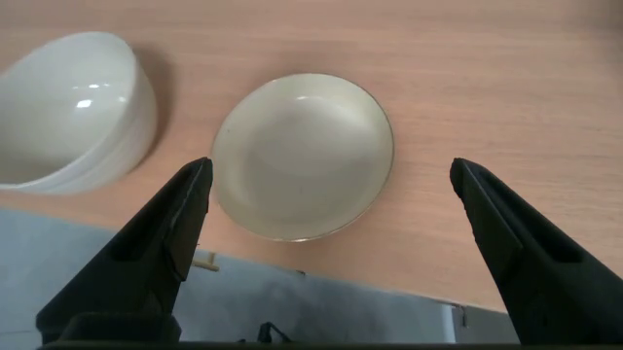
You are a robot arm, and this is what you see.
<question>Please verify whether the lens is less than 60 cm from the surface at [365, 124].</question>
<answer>yes</answer>
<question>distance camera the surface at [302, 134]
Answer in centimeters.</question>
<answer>27.6 cm</answer>
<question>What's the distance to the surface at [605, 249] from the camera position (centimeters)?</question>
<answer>19.3 cm</answer>
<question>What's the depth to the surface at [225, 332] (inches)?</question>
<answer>38.1 in</answer>
